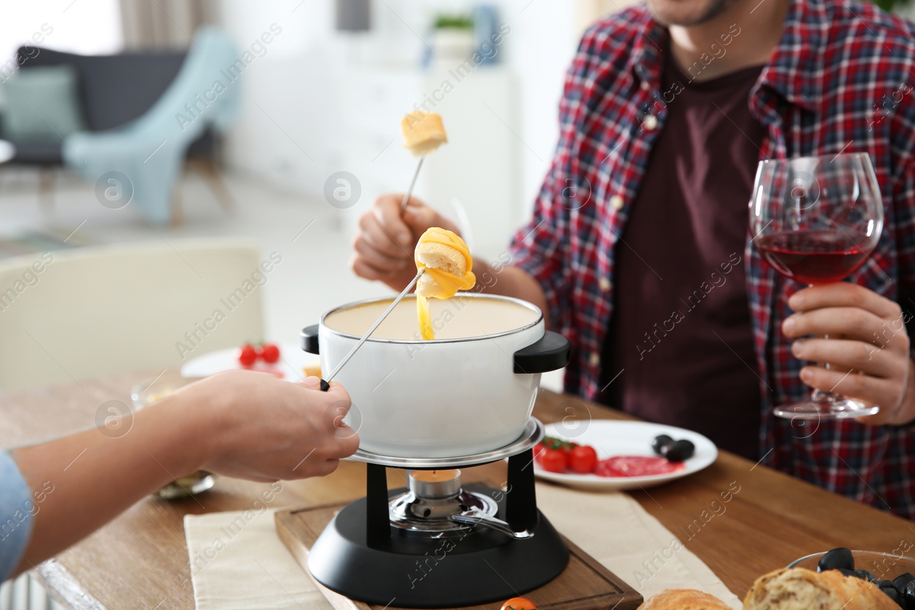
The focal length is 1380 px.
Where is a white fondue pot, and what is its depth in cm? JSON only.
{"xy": [439, 371], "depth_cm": 101.2}
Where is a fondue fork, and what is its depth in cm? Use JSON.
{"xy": [370, 331], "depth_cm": 100.7}
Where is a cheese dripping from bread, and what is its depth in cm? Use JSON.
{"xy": [440, 271], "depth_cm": 104.3}
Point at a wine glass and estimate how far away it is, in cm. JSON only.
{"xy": [817, 237], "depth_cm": 128.1}
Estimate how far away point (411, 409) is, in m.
1.022
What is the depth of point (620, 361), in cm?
177.6
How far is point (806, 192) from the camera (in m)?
1.278
